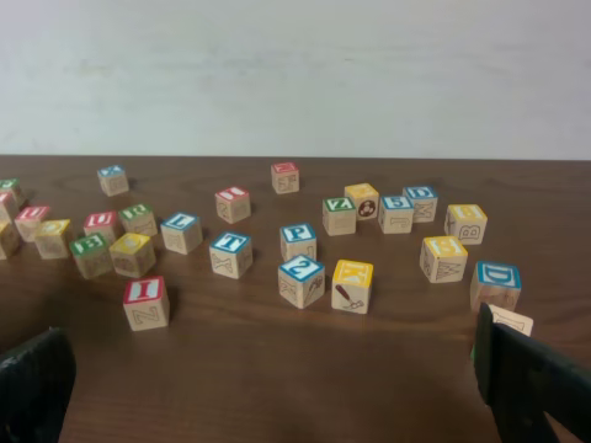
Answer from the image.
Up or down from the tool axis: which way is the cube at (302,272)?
Down.
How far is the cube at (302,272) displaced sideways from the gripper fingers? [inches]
0.9 inches to the right.
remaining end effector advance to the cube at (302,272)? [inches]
8.5 inches.
